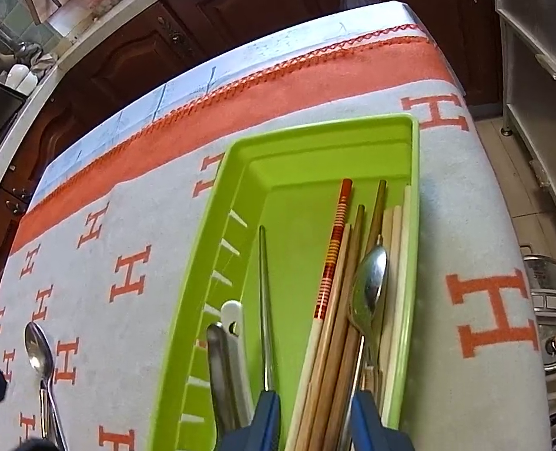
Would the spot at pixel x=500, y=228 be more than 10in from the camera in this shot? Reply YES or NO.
NO
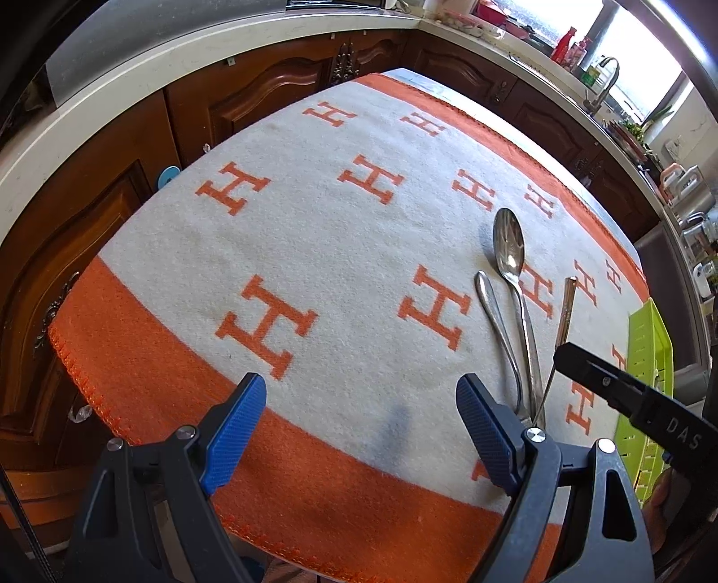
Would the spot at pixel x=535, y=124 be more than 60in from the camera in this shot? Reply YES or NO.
NO
